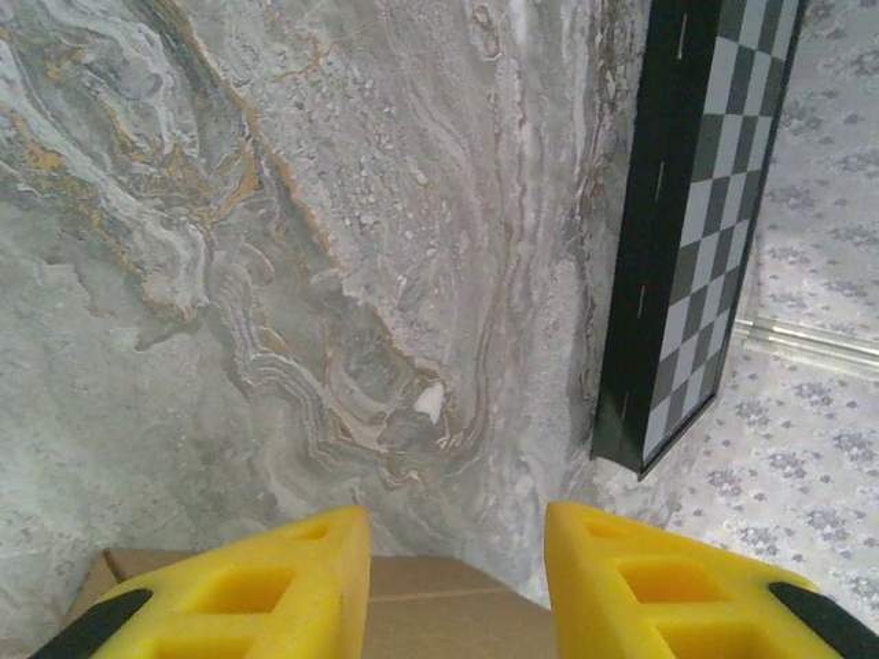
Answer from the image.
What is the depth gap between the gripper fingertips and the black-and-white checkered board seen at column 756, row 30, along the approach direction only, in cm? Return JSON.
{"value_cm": 32.1}
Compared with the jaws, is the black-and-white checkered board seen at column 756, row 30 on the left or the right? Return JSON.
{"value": "right"}
